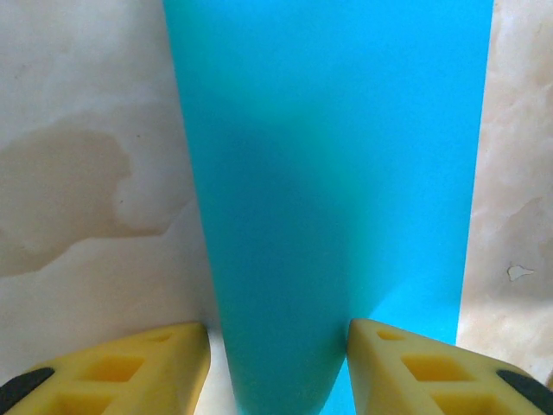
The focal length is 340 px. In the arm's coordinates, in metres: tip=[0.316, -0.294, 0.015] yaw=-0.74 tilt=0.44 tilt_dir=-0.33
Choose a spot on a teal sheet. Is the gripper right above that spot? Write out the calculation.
Teal sheet: at (331, 111)
Going straight down, the gripper lands at: (270, 329)
Offset right in the image ≈ 0.016 m
Offset up in the image ≈ 0.058 m
Image right, in the arm's axes = (cos(yaw), sin(yaw)) = (cos(-0.74), sin(-0.74)) = (0.738, -0.674)
Image up, in the arm's axes = (-sin(yaw), cos(yaw)) = (0.674, 0.738)
Move = offset right · image right + offset up · image up = 0.016 · (0.738, -0.674) + 0.058 · (0.674, 0.738) = (0.051, 0.032) m
Goal = tip + move = (0.316, -0.294) + (0.051, 0.032) = (0.367, -0.262) m
Distance to move = √(0.051² + 0.032²) = 0.060 m
Lined up (within 0.02 m)? 0.060 ≥ 0.02, so no
